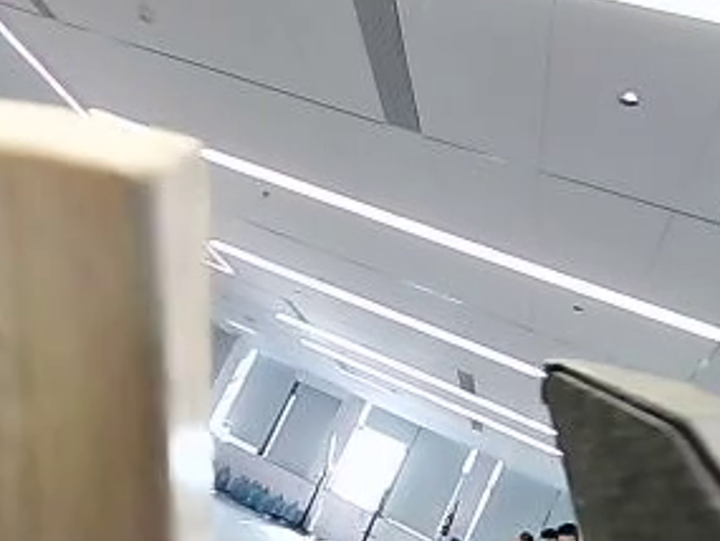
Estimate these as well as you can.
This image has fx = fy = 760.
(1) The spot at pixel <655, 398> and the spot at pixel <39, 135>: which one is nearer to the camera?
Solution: spot at pixel <39, 135>
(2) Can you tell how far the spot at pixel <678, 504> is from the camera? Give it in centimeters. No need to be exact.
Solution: 6
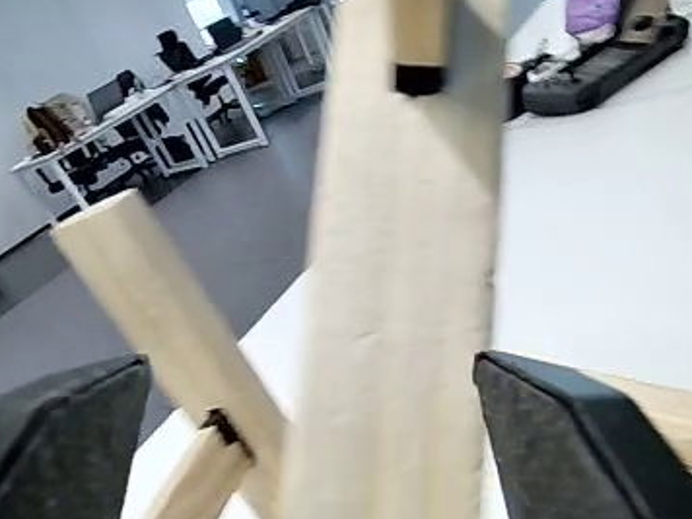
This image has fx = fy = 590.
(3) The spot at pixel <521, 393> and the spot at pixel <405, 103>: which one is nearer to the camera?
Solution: spot at pixel <521, 393>
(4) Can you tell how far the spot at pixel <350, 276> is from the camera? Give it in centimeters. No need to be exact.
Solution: 13
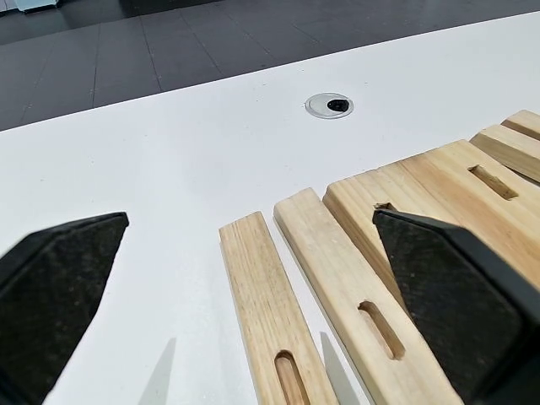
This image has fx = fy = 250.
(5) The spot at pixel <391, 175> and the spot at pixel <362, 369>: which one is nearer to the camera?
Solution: spot at pixel <362, 369>
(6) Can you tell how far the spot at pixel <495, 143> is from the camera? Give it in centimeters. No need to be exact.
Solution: 25
